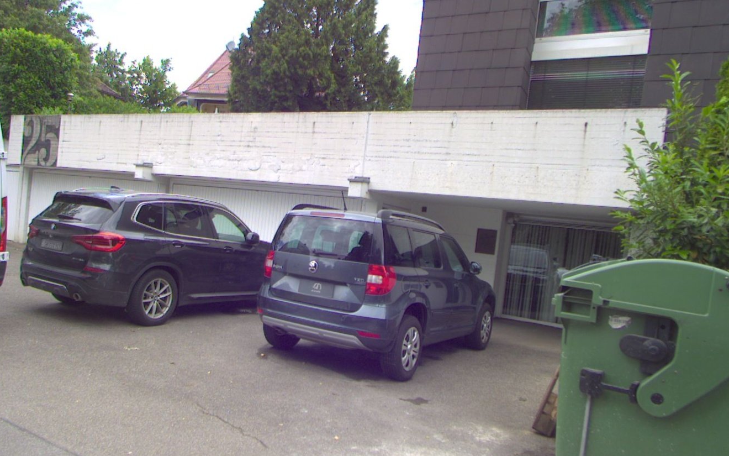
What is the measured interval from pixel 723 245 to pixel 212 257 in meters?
5.65

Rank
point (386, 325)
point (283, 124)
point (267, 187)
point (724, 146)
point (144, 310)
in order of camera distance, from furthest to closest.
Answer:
point (267, 187), point (283, 124), point (144, 310), point (386, 325), point (724, 146)

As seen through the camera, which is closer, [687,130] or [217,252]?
[687,130]

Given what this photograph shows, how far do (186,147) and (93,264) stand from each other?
593 centimetres

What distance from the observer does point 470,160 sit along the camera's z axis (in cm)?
890

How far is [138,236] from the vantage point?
6.31m

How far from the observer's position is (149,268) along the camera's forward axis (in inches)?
252

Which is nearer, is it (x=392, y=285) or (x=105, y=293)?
(x=392, y=285)

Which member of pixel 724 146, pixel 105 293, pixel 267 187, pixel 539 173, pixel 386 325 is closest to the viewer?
pixel 724 146

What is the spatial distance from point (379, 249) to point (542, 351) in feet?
13.2

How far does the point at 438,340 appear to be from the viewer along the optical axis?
6521 mm

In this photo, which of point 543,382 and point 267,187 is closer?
point 543,382

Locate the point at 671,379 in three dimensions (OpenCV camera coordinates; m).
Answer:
(1.47, 0.70, 2.77)

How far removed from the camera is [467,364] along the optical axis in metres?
6.86

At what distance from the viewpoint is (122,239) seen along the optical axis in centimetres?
616

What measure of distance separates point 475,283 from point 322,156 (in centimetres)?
402

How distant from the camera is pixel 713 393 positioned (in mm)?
2706

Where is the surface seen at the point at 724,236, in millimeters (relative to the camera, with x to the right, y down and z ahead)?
(2482, 64, 4085)

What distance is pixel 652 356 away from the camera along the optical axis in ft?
9.11

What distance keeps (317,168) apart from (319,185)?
32cm

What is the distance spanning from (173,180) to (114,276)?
22.2ft

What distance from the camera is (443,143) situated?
909 cm

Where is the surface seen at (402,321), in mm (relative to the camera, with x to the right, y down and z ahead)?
(369, 884, 5404)
